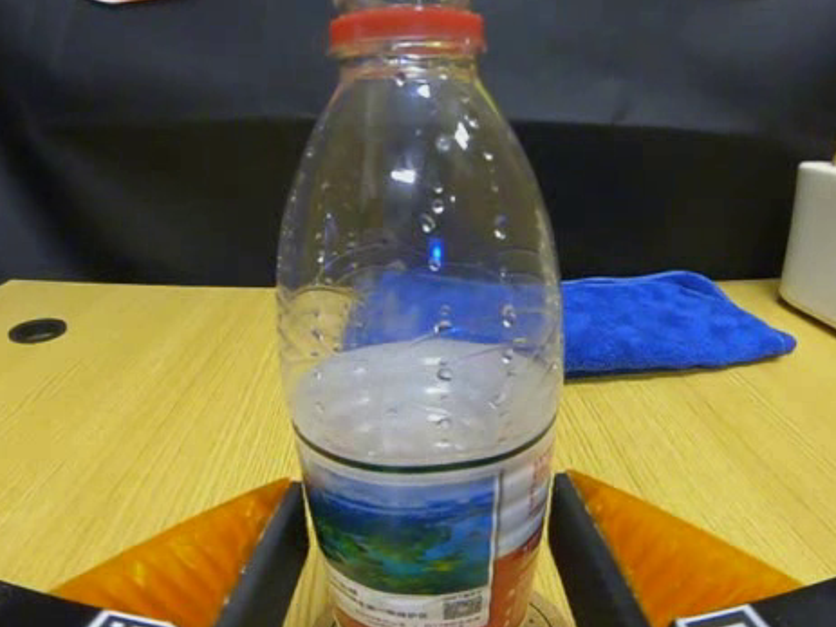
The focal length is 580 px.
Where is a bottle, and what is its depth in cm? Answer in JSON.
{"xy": [419, 271], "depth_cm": 9.8}
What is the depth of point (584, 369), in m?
0.35
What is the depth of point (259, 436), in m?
0.28
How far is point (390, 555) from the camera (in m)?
0.11
